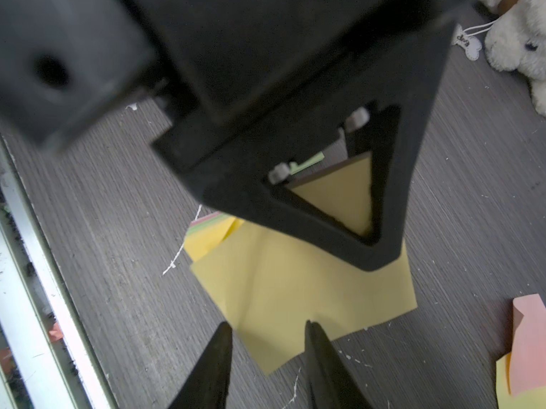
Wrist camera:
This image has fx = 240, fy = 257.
jaw alignment to the yellow paper page at column 545, row 397:
right: 0.249 m, down: 0.165 m
fingertips to the yellow paper page at column 545, row 397 along approach axis:
0.061 m
